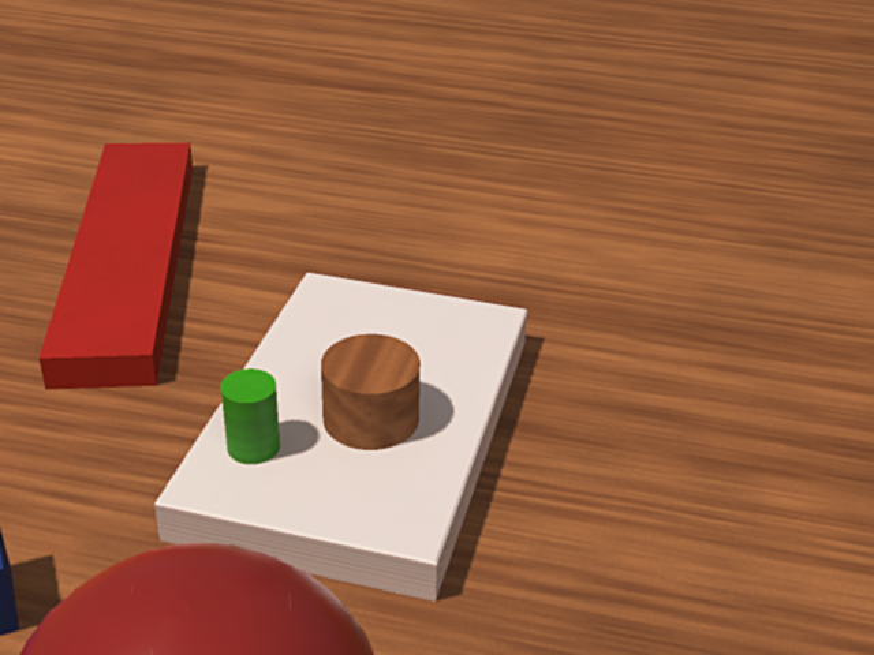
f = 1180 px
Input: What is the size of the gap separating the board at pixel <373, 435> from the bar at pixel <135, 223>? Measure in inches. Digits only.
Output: 1
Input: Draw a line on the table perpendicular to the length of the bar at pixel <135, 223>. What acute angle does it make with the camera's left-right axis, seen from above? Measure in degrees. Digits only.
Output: 6
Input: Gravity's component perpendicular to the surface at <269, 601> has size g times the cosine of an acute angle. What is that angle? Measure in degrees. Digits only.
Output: 23
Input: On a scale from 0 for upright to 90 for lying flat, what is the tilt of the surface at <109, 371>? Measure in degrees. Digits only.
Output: 0
